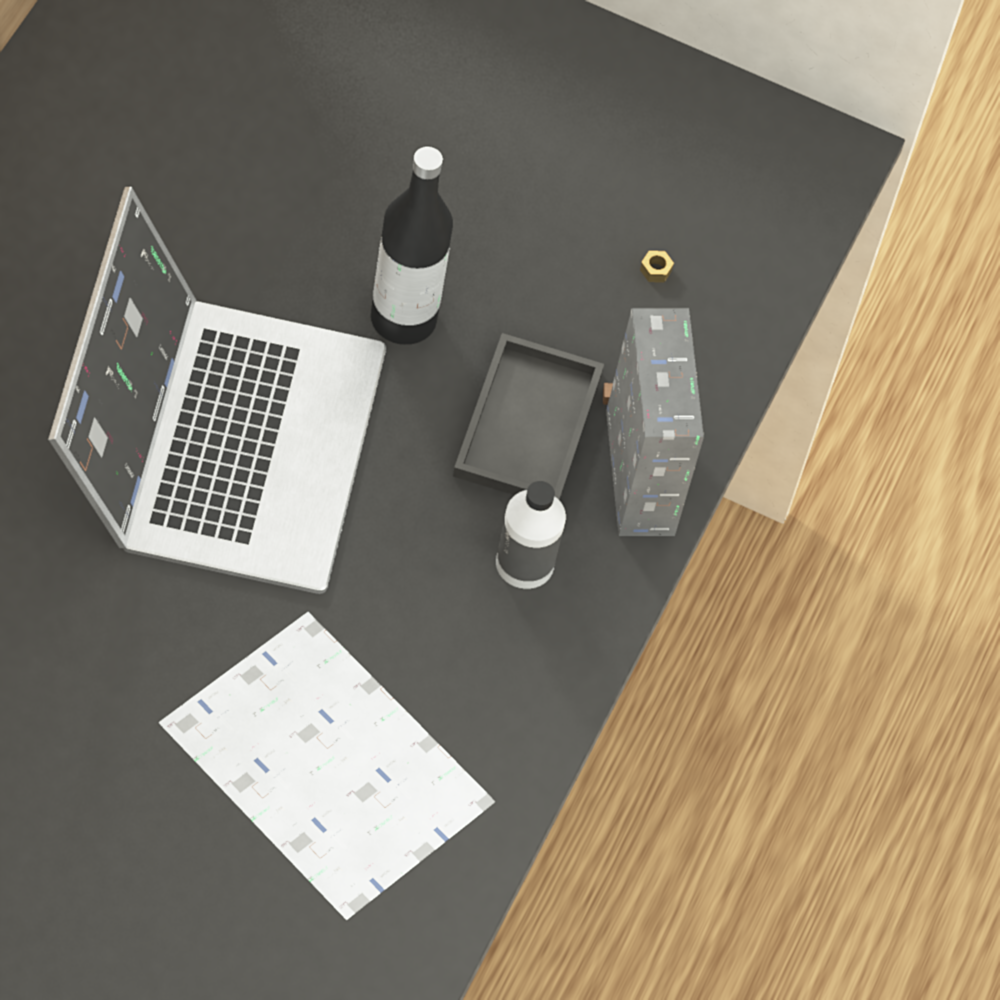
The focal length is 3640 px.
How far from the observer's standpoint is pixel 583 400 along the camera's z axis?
161.35 inches

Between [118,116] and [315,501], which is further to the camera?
[118,116]

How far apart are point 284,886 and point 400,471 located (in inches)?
20.61

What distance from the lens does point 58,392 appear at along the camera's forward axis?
158.71 inches

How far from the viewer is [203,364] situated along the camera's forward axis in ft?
13.307

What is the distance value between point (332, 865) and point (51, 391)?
0.650 metres

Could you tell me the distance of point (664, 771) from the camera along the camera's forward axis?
4874 mm

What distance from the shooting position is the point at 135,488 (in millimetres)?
3947

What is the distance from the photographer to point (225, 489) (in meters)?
3.974

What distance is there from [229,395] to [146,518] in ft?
0.605

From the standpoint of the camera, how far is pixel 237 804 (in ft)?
12.441

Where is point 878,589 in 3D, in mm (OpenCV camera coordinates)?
(526, 124, 5060)

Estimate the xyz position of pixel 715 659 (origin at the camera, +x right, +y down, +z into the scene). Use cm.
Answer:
(29.4, 21.8, 497.3)

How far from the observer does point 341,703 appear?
3867 millimetres

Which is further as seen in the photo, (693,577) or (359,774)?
(693,577)

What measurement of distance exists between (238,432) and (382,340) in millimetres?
213

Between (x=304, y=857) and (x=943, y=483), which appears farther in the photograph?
(x=943, y=483)
